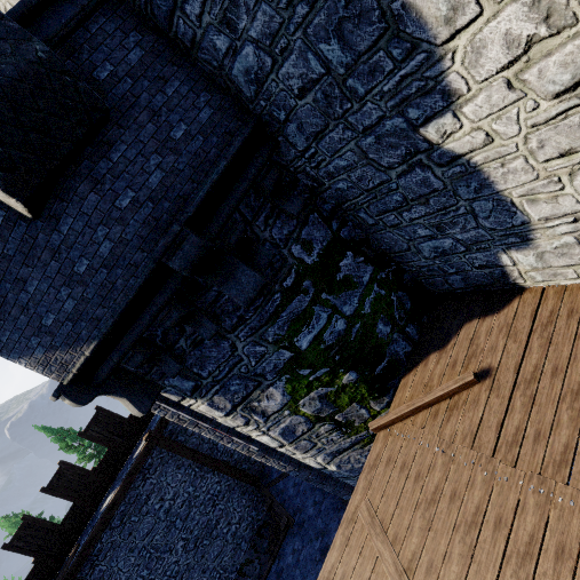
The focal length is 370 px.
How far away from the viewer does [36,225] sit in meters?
4.37

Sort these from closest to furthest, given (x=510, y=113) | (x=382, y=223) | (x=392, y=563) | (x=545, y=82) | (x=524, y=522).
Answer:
1. (x=545, y=82)
2. (x=510, y=113)
3. (x=524, y=522)
4. (x=392, y=563)
5. (x=382, y=223)

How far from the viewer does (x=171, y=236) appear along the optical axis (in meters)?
4.33

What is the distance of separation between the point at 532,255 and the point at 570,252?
0.44 metres

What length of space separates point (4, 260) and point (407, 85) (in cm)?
502

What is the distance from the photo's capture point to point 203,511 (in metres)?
14.6

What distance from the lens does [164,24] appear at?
175 inches

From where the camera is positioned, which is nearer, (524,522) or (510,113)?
(510,113)

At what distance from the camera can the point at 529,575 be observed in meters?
3.50

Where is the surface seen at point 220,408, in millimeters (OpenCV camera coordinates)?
(-1262, 2193, 6854)

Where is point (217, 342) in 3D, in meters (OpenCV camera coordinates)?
(-1.13, 0.84, 5.95)

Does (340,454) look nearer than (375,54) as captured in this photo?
No

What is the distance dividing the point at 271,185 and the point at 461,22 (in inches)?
117

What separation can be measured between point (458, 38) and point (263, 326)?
425cm

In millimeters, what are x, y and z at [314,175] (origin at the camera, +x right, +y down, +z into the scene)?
(387, -1755, 5583)

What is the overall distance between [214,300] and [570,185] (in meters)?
4.55

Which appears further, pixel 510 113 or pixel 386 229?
pixel 386 229

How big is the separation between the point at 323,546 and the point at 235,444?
16.0 feet

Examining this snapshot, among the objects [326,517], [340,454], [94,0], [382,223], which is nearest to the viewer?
[94,0]

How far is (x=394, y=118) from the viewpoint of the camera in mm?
3921

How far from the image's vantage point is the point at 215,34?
13.7ft

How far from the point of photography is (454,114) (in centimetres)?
352

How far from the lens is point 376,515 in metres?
5.28
